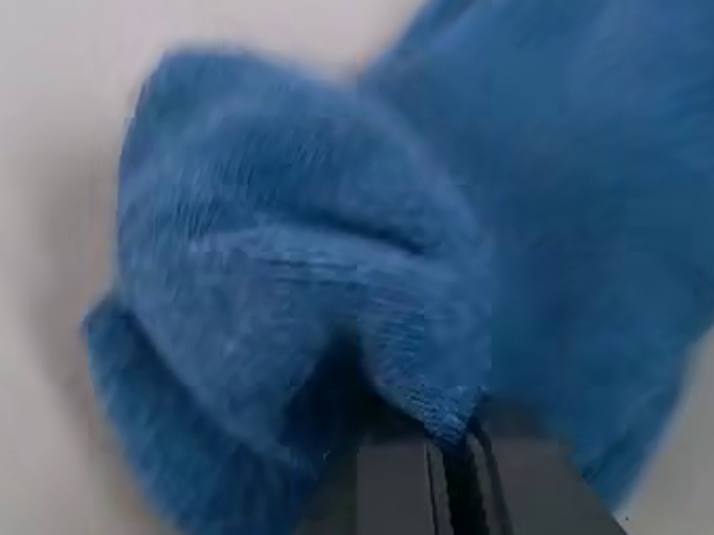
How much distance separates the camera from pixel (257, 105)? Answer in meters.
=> about 0.099 m
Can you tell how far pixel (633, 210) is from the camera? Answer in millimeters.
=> about 124 mm
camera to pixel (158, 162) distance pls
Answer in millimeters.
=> about 99 mm
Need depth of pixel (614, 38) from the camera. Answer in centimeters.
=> about 14.0 cm
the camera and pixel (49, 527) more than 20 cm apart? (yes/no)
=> no
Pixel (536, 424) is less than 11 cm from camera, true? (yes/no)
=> yes
